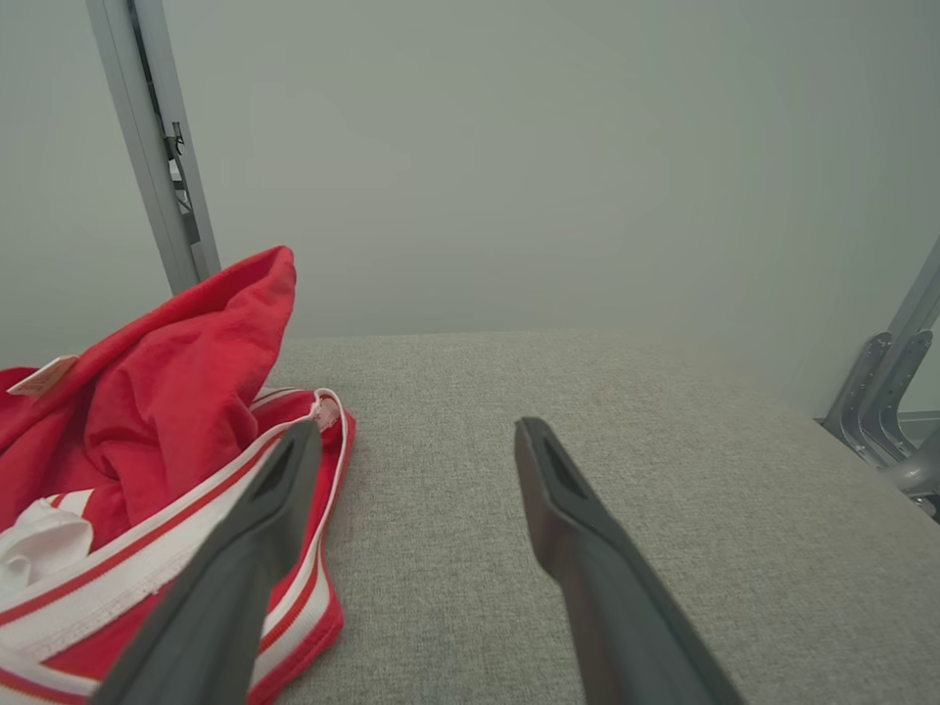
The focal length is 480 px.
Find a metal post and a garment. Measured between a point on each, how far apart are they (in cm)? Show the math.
Metal post: pixel (152, 137), depth ≈ 54.4 cm
Garment: pixel (156, 420), depth ≈ 20.0 cm
Gap across the image ≈ 35.5 cm
Depth gap = 54.4 - 20.0 = 34.4 cm
Total distance = √(gap across the image² + depth gap²) = √(35.5² + 34.4²) = 49.4 cm
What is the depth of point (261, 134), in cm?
54.7
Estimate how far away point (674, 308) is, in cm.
67.1
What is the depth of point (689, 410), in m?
0.300
